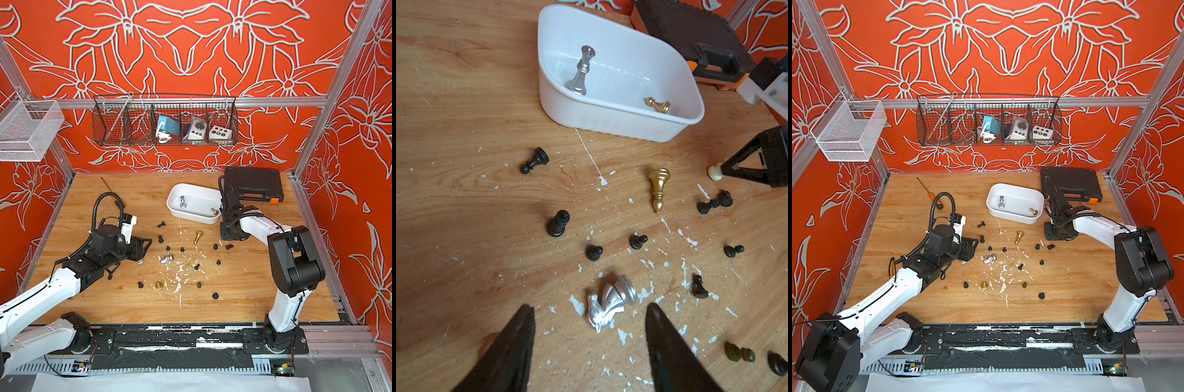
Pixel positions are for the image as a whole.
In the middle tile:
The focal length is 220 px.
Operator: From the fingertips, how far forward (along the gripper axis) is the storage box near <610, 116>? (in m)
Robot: 0.225 m
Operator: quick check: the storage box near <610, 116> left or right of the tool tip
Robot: Right
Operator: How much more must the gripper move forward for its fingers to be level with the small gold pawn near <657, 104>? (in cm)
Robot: 33.5 cm
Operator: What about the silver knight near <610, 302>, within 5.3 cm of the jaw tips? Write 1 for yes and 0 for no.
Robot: 0
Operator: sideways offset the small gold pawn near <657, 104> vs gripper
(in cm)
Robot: Right by 11.9 cm
